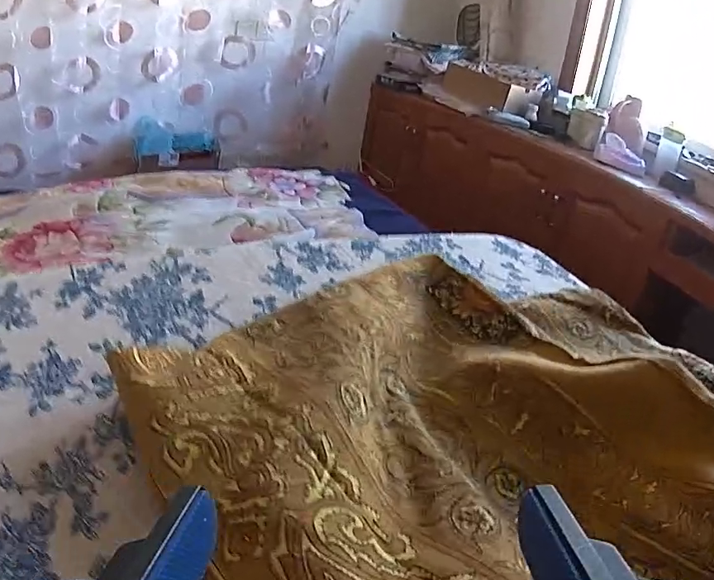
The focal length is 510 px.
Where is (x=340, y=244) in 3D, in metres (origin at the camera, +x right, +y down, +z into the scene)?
(-0.012, -0.035, 0.393)

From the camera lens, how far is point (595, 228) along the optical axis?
1.311 meters

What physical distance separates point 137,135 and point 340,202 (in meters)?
0.978

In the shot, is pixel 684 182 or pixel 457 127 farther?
pixel 457 127

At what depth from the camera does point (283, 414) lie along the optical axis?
0.634ft

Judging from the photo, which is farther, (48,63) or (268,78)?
(268,78)

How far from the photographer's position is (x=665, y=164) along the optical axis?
4.479 ft

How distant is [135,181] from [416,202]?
1112 mm

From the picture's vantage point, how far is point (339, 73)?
201.7cm

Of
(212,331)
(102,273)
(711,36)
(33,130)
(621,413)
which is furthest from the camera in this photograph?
(33,130)

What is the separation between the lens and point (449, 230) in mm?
1836

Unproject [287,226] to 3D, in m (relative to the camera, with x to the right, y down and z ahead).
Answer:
(-0.150, -0.140, 1.112)

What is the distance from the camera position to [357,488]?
0.552 feet

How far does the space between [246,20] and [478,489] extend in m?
1.969

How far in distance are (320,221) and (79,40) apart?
1222 millimetres

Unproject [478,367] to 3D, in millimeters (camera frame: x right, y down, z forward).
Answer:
(59, 37, 242)

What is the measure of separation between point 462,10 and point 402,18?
0.296m

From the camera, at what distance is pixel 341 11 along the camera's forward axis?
6.130 feet

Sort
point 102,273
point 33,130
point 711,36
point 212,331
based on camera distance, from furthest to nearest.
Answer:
point 33,130 > point 711,36 > point 102,273 > point 212,331

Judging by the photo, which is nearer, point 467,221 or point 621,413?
point 621,413

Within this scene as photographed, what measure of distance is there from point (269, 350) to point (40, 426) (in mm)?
114

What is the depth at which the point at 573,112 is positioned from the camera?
162.5cm

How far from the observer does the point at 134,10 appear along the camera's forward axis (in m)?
1.527
